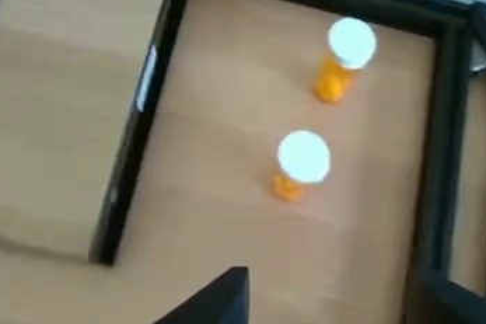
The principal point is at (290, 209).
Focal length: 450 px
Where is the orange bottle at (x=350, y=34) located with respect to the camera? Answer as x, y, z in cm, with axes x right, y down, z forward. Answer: (3.5, -9.7, 25.3)
